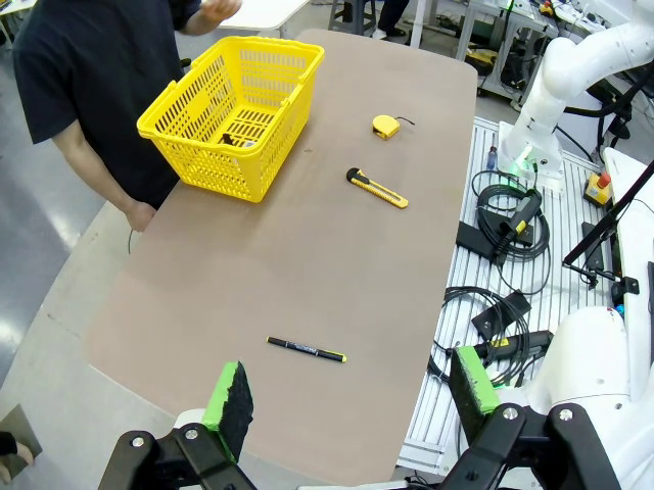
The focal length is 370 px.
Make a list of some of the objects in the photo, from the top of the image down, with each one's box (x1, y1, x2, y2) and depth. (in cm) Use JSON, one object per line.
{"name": "yellow plastic basket", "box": [137, 37, 324, 202], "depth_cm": 84.7}
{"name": "yellow tape measure", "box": [372, 115, 415, 140], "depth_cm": 82.4}
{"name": "yellow utility knife", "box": [346, 167, 409, 209], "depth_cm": 75.9}

